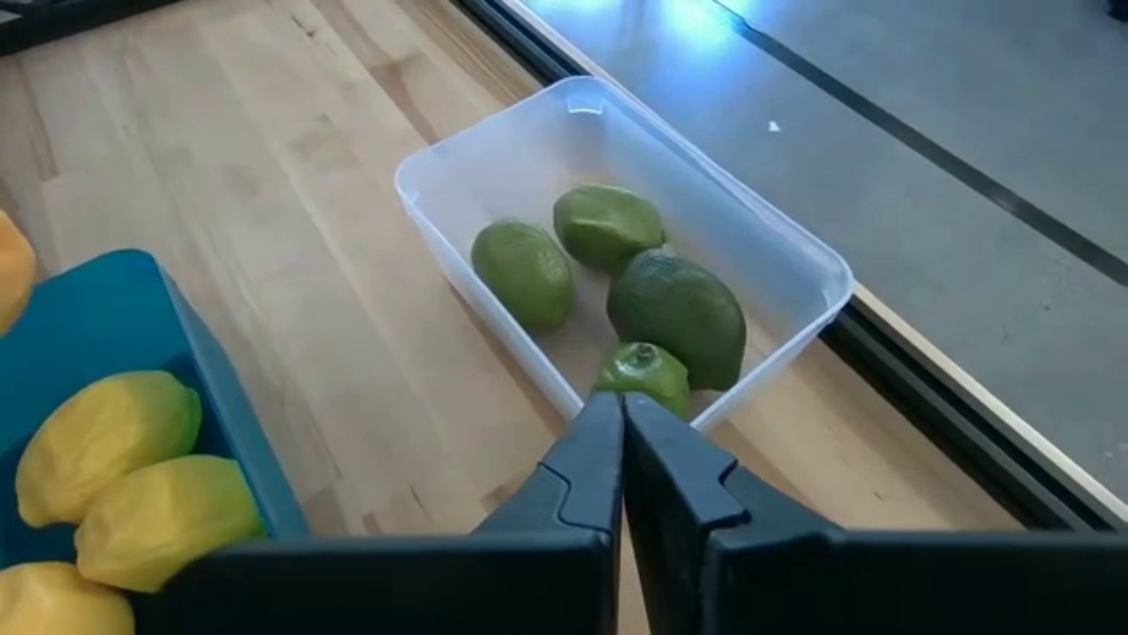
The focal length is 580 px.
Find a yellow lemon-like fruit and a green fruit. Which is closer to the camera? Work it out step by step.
Yellow lemon-like fruit: pixel (53, 602), depth ≈ 19.2 cm
Green fruit: pixel (672, 306), depth ≈ 25.2 cm
Compare the depths: 19.2 < 25.2
Answer: yellow lemon-like fruit
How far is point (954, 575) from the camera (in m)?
0.035
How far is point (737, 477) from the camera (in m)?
0.071
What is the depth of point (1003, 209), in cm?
148.9
